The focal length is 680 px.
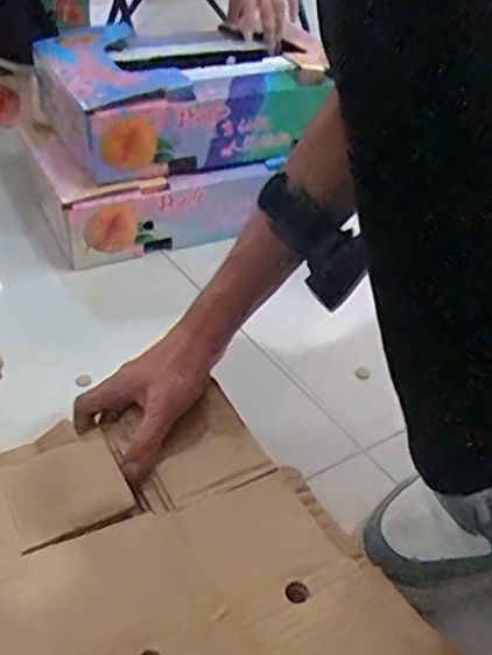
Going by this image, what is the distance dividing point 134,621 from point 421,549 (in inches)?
8.65

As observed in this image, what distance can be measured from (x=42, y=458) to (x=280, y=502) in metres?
0.176

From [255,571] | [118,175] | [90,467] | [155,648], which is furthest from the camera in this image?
[118,175]

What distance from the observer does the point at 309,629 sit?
1.303 ft

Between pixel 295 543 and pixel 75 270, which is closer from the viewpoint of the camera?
pixel 295 543

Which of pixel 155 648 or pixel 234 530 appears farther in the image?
pixel 234 530

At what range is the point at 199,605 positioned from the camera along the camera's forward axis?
16.02 inches

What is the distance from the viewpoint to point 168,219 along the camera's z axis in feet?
2.796

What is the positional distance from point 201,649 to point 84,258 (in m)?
0.532

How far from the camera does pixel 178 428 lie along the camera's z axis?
51.2 cm

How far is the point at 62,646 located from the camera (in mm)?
383

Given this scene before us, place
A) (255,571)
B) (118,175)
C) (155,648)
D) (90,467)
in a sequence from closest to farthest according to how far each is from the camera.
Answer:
(155,648) < (255,571) < (90,467) < (118,175)

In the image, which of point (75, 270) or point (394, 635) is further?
point (75, 270)

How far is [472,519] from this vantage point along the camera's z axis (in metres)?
0.502

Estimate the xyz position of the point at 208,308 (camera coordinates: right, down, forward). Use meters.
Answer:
(-0.030, -0.015, 0.530)

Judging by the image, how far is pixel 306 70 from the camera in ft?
2.821

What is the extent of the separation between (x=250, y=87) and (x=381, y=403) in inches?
15.99

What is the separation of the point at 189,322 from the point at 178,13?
3.889ft

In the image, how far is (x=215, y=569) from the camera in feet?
1.402

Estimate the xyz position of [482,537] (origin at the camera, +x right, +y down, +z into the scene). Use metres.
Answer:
(0.170, 0.152, 0.497)

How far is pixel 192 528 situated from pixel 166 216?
1.600ft

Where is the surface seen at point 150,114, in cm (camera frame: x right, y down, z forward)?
(-10.7, -23.9, 77.1)

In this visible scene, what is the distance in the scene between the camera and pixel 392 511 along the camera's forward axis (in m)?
0.520
